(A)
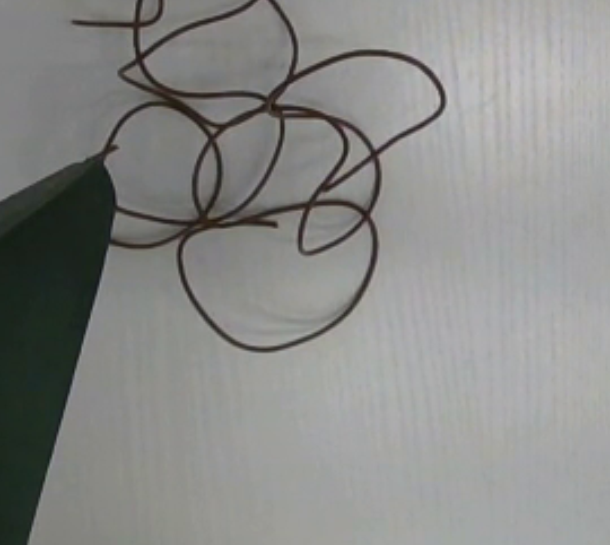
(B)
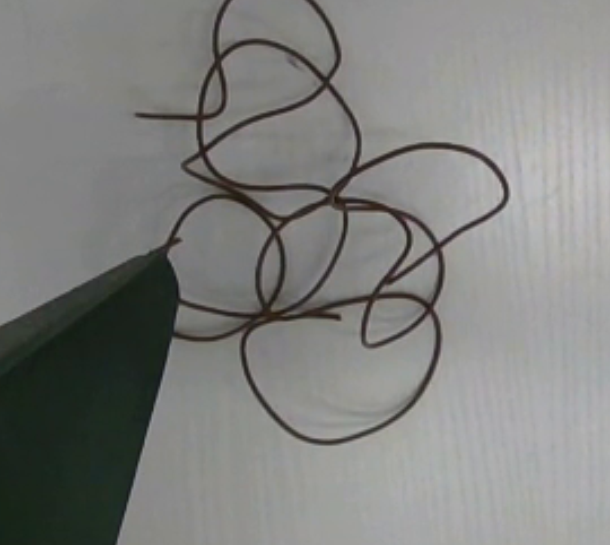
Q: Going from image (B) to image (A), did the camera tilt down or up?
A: down
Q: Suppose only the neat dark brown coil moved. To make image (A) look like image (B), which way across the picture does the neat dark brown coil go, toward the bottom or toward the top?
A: toward the bottom
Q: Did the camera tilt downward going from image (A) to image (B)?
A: no
